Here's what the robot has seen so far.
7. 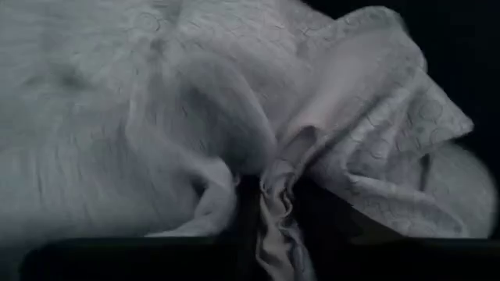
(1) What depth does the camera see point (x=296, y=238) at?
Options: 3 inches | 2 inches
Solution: 3 inches
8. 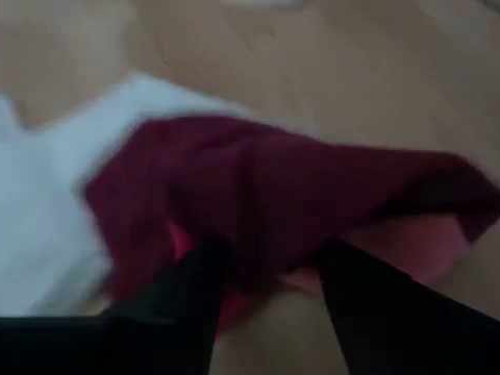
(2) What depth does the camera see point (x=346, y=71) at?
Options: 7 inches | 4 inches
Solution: 7 inches
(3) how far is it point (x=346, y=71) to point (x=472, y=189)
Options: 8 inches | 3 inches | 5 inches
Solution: 3 inches
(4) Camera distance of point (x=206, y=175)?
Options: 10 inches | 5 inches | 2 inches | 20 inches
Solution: 5 inches
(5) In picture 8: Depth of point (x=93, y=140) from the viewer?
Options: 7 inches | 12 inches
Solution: 7 inches
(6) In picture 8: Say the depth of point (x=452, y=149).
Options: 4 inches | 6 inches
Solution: 6 inches
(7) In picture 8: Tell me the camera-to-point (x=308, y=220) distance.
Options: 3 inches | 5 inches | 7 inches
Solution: 5 inches
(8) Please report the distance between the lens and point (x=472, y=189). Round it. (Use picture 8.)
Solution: 5 inches
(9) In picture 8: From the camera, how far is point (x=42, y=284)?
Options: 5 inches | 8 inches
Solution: 5 inches
